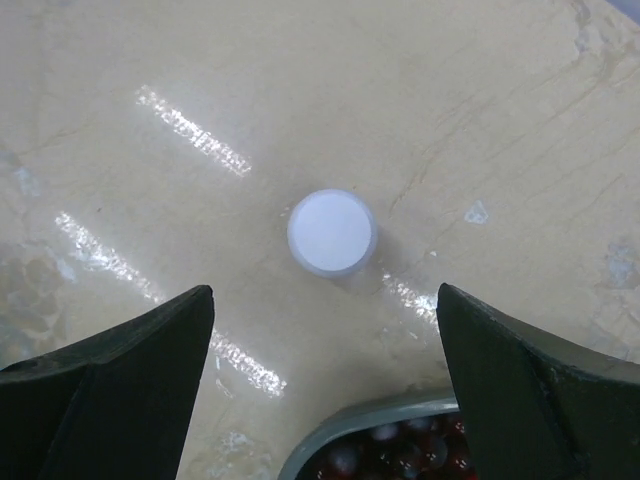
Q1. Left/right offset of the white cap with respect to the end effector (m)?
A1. 0.004 metres right

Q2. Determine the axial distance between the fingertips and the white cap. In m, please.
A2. 0.048 metres

